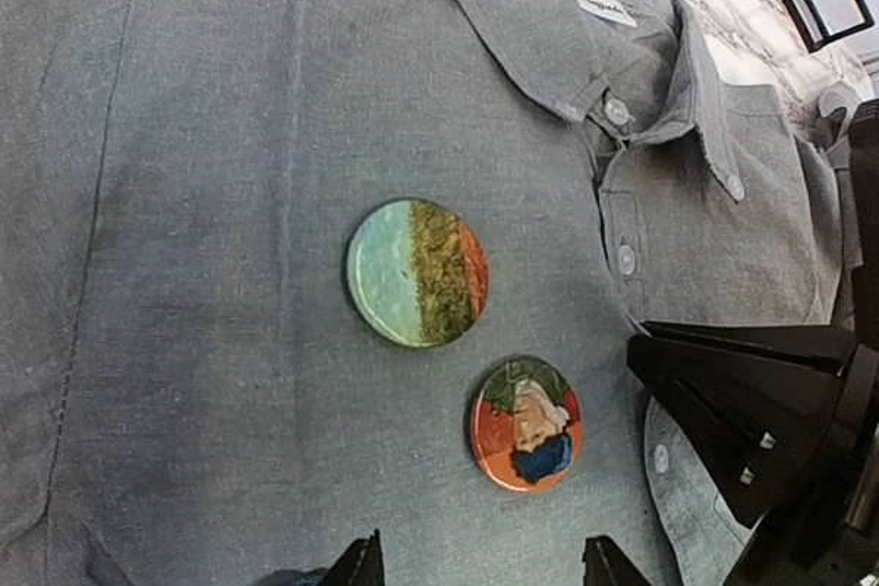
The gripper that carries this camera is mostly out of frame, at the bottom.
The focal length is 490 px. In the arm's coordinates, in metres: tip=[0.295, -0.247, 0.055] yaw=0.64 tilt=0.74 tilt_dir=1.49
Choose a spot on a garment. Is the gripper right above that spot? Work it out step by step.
Garment: at (216, 103)
Spot straight below the gripper: (397, 503)
Offset right in the image ≈ -0.057 m
Offset up in the image ≈ 0.113 m
Image right, in the arm's axes = (cos(yaw), sin(yaw)) = (cos(0.64), sin(0.64)) = (0.802, 0.597)
Image up, in the arm's axes = (-sin(yaw), cos(yaw)) = (-0.597, 0.802)
Move = offset right × image right + offset up × image up = -0.057 × (0.802, 0.597) + 0.113 × (-0.597, 0.802) = (-0.113, 0.057) m
Goal = tip + move = (0.295, -0.247) + (-0.113, 0.057) = (0.182, -0.190) m
Distance to move = √((-0.113)² + 0.057²) = 0.127 m
Lined up (within 0.02 m)? 0.127 ≥ 0.02, so no
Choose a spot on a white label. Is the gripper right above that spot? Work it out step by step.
White label: at (596, 2)
Spot straight below the gripper: (397, 503)
Offset right in the image ≈ 0.096 m
Offset up in the image ≈ 0.208 m
Image right, in the arm's axes = (cos(yaw), sin(yaw)) = (cos(0.64), sin(0.64)) = (0.802, 0.597)
Image up, in the arm's axes = (-sin(yaw), cos(yaw)) = (-0.597, 0.802)
Move = offset right × image right + offset up × image up = 0.096 × (0.802, 0.597) + 0.208 × (-0.597, 0.802) = (-0.047, 0.224) m
Goal = tip + move = (0.295, -0.247) + (-0.047, 0.224) = (0.248, -0.023) m
Distance to move = √((-0.047)² + 0.224²) = 0.229 m
Lined up (within 0.02 m)? 0.229 ≥ 0.02, so no
